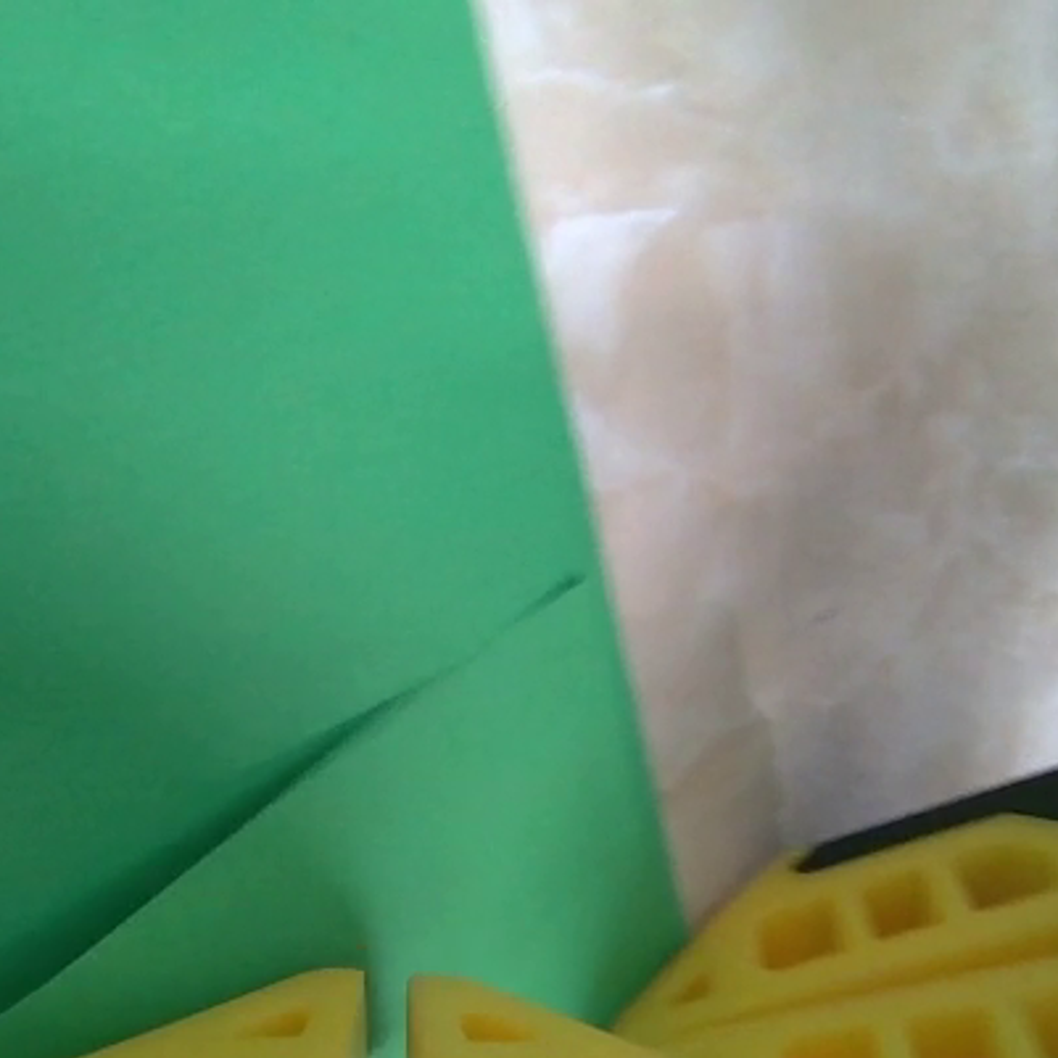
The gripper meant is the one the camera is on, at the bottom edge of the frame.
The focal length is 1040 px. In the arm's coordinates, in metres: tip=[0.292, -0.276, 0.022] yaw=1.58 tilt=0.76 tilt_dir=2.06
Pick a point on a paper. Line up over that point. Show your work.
Paper: at (30, 476)
Spot straight below the gripper: (341, 992)
Offset right in the image ≈ -0.028 m
Offset up in the image ≈ 0.048 m
Image right, in the arm's axes = (cos(yaw), sin(yaw)) = (cos(1.58), sin(1.58)) = (-0.009, 1.000)
Image up, in the arm's axes = (-sin(yaw), cos(yaw)) = (-1.000, -0.009)
Move = offset right * image right + offset up * image up = -0.028 * (-0.009, 1.000) + 0.048 * (-1.000, -0.009) = (-0.048, -0.028) m
Target = tip + move = (0.292, -0.276) + (-0.048, -0.028) = (0.244, -0.304) m
Length of the move = sqrt((-0.048)^2 + (-0.028)^2) = 0.056 m
Already lined up (within 0.02 m)? 0.056 >= 0.02, so no
